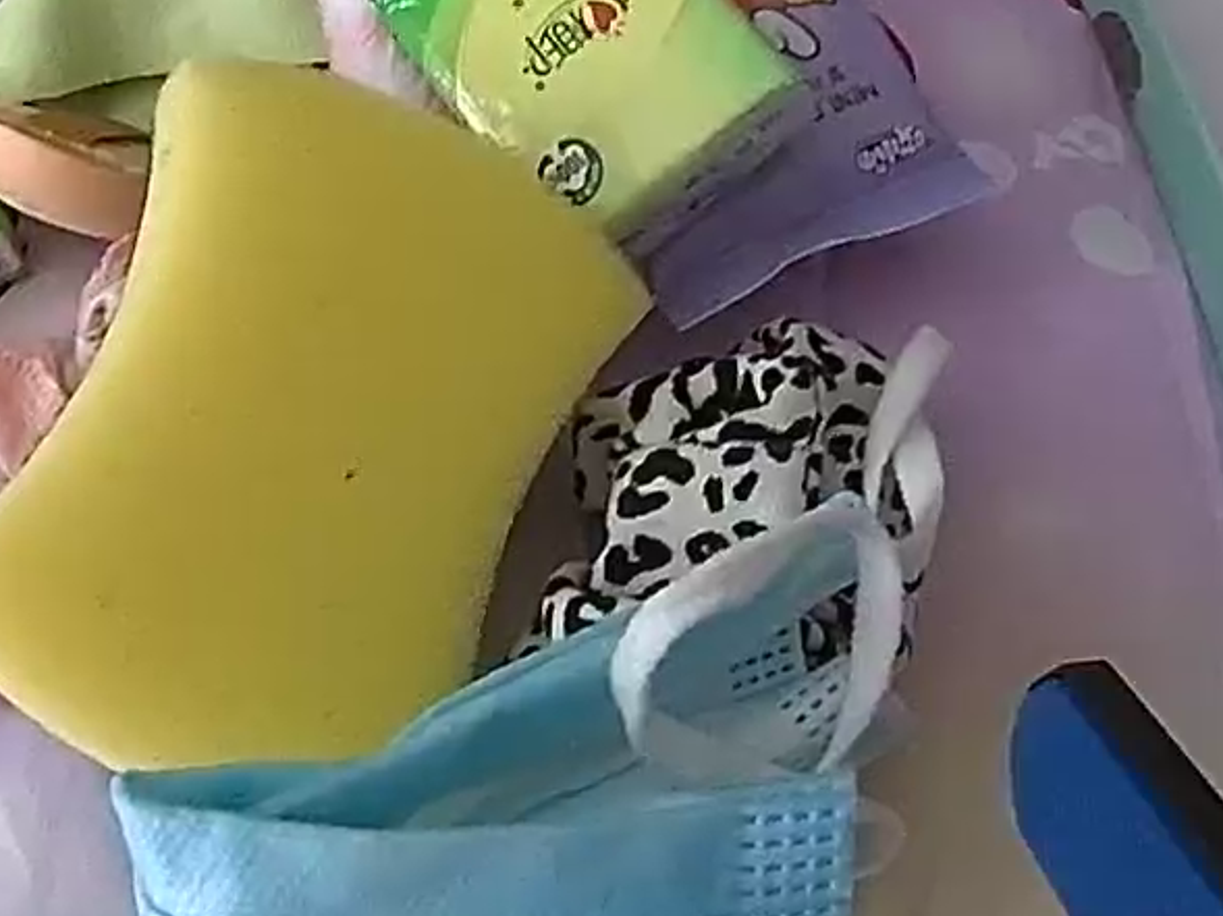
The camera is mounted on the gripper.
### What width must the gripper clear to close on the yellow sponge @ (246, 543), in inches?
2.3 in

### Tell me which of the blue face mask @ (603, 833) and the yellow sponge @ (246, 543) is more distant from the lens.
the yellow sponge

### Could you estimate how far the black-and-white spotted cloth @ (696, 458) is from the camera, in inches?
6.8 in

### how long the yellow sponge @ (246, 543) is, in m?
0.096 m

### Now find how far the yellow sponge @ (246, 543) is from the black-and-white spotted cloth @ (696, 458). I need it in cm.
6.2 cm

